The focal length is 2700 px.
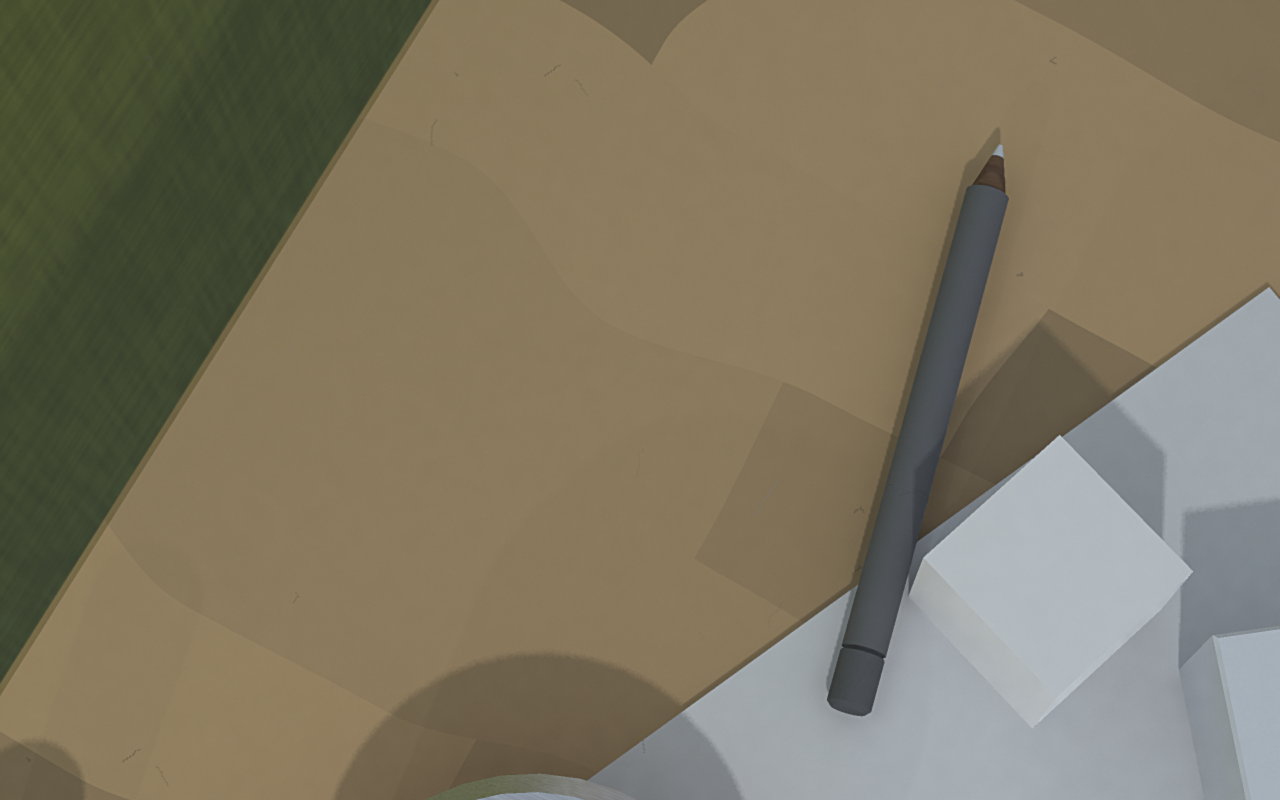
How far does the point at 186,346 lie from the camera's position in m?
1.08

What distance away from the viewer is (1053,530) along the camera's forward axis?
51.0 cm

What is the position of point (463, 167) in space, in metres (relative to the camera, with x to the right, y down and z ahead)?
(-0.037, -0.049, 0.573)

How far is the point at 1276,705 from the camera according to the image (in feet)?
1.64

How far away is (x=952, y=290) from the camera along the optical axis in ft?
1.81

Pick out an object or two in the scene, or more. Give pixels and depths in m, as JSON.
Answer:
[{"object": "cube", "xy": [1046, 581], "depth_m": 0.508}]

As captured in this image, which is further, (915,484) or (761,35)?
(761,35)

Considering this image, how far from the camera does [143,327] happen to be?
1022 mm

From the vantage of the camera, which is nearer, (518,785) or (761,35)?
(518,785)

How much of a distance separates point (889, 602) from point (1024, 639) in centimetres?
3.8

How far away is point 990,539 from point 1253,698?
0.06m

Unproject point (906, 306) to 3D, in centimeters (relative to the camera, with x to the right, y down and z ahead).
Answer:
(5.6, -2.0, 56.3)

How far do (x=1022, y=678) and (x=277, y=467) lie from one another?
158mm

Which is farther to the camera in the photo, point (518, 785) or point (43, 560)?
point (43, 560)

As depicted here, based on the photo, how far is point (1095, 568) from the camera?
508 mm

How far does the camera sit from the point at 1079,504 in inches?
20.14

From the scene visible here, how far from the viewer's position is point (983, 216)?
1.825 feet
